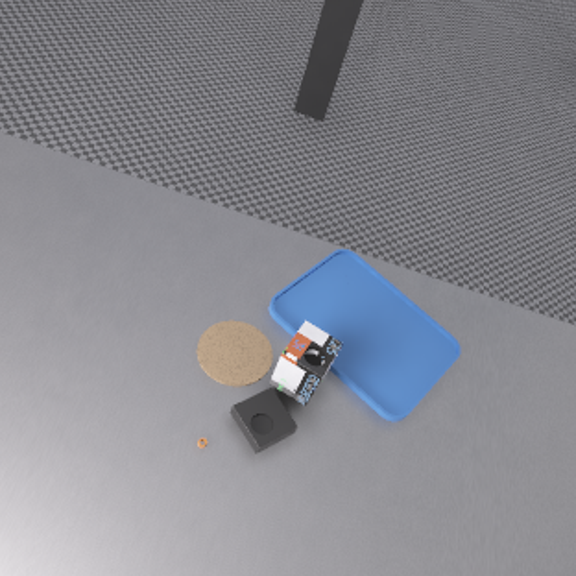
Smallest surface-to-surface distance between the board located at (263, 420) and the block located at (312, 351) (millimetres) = 14
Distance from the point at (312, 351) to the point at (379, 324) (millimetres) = 170
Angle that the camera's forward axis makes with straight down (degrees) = 40
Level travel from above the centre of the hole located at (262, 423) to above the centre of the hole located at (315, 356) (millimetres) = 85
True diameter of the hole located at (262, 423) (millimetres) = 28
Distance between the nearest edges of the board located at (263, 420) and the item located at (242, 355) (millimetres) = 22
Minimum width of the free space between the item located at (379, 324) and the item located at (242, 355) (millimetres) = 31
